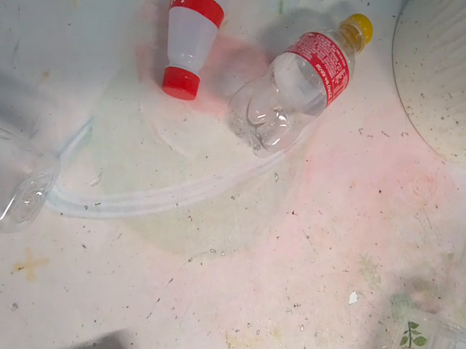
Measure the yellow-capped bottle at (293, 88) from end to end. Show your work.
True span ≈ 16.3 cm
Endpoints: (243, 139), (365, 17)
Apparent span = √((365 − 243)² + (139 − 17)²) = 173 px
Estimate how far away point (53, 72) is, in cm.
26.7
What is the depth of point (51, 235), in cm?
25.4
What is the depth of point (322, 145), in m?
0.331
